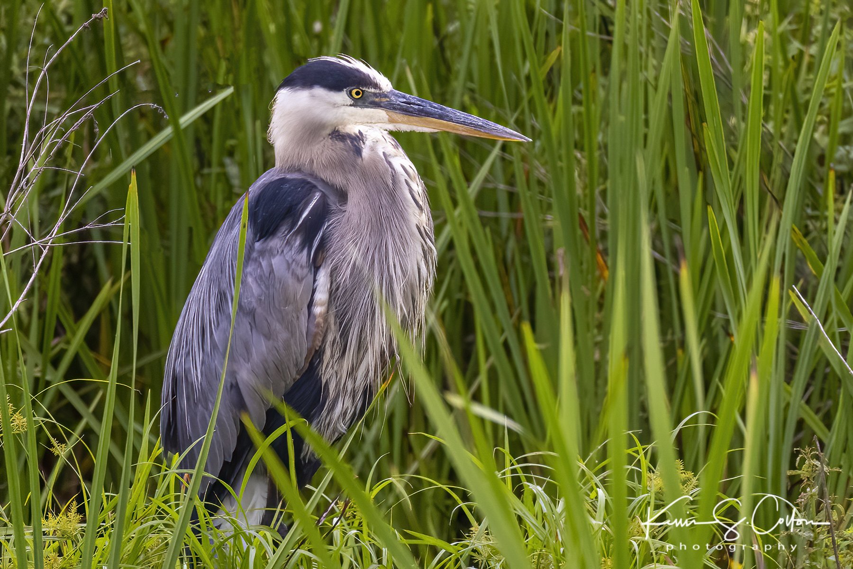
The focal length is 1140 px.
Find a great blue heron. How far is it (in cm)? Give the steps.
Pixel: (307, 278)
Edge pixels: (212, 500), (389, 84)
Apparent size = √((389 − 212)² + (500 − 84)²) = 452 px
True size ≈ 43.0 cm
Depth = focal length × true size ÷ apparent size = 1140 × 43.0 ÷ 452 = 108.5 cm
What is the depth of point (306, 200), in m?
1.070
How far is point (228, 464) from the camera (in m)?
1.116
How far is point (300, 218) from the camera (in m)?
1.063
